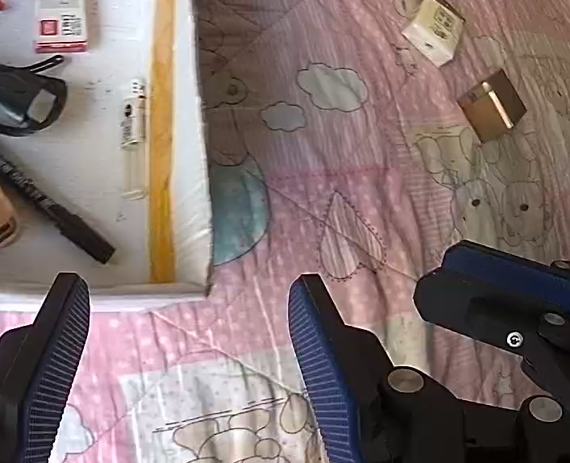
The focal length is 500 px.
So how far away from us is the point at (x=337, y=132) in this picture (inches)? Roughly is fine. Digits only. 16
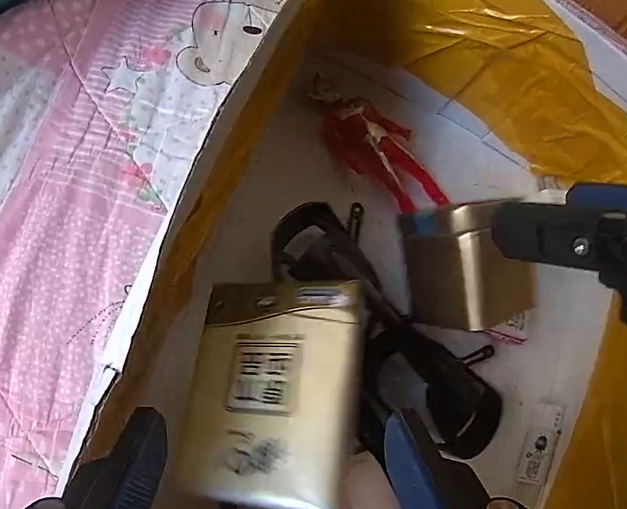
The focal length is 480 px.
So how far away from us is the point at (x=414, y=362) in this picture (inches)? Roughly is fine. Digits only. 9
